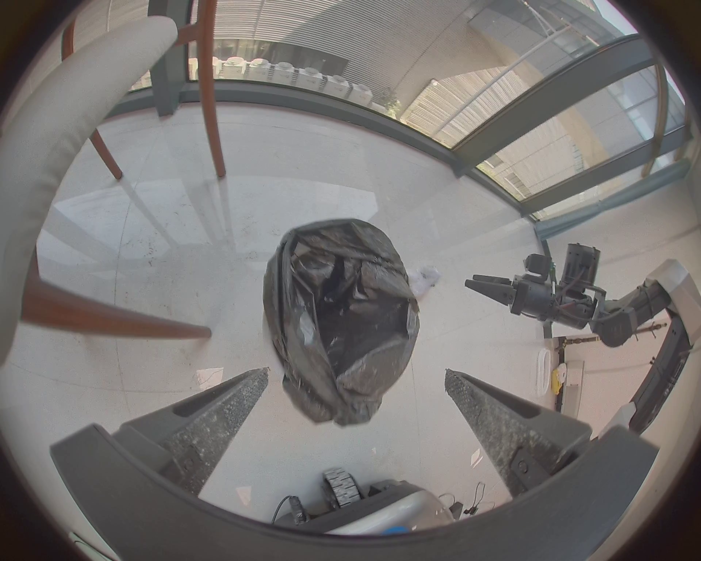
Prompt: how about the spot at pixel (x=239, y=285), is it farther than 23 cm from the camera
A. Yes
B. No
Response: A. Yes

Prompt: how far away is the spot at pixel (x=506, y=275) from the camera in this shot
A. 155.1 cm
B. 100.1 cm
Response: B. 100.1 cm

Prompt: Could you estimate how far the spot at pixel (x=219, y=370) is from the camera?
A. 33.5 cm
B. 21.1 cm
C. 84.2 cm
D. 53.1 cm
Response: A. 33.5 cm

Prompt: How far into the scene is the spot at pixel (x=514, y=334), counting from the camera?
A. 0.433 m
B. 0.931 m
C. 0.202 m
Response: B. 0.931 m

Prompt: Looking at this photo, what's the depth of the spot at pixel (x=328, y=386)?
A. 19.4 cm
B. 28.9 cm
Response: A. 19.4 cm

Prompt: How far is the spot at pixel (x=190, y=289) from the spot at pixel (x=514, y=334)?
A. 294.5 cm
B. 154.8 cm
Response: B. 154.8 cm

